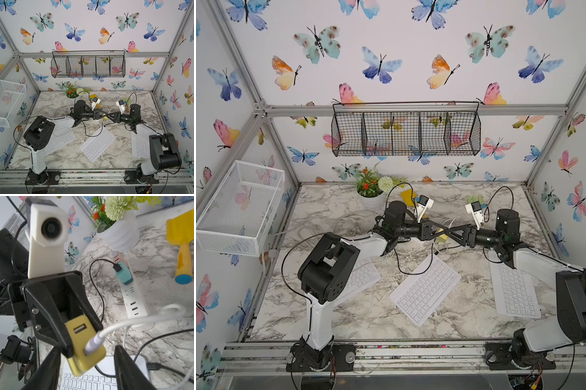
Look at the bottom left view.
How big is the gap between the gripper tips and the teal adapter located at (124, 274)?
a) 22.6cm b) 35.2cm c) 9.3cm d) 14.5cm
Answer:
a
